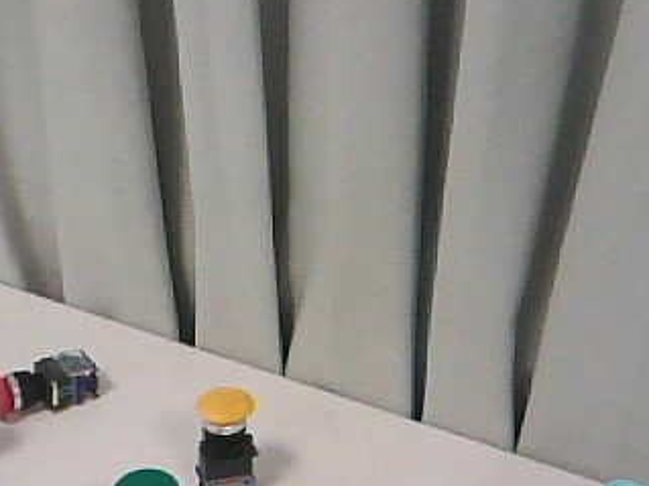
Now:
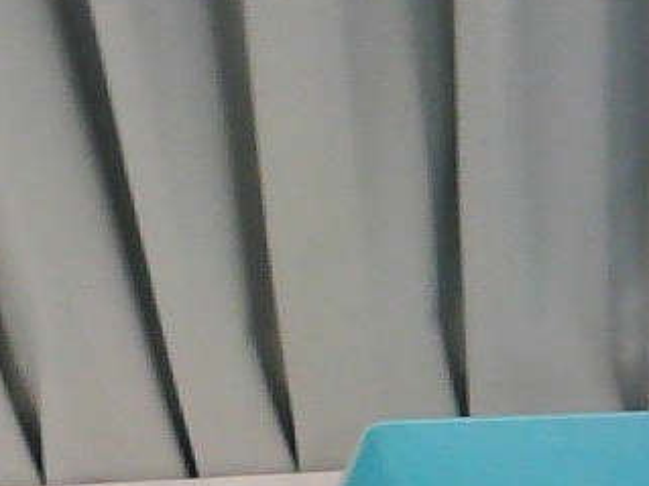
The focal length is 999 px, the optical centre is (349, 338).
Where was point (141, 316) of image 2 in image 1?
[421, 266]
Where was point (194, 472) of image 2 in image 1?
[418, 416]
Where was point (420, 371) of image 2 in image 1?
out of view
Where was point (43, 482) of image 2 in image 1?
[283, 373]
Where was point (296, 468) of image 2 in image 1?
[513, 448]
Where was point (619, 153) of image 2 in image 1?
out of view
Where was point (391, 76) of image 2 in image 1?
out of view
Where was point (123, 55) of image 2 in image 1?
[496, 42]
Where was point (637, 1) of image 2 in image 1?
out of view
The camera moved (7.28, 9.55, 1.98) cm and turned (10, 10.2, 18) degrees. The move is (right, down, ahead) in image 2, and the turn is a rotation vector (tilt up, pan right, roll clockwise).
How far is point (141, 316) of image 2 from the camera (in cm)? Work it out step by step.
Match in image 1: (421, 266)
Lens distortion: small
With the camera's turn undone = (421, 266) rotated by (-10, -10.2, -18) degrees = (247, 448)
Disparity in y = 448 - 316 = 132 px
Pixels from centre = 448 - 338 = 110 px
Depth = (focal length * move down - pixels from centre * move ahead) / disparity = (999 * 9.55 - 110 * 1.98) / 132 = (9540.45 - 217.8) / 132 = 9322.65 / 132 = 70.6 cm
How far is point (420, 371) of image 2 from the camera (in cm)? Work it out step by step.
Match in image 1: out of view, so can't triangulate
Depth by eye: about 67.7 cm
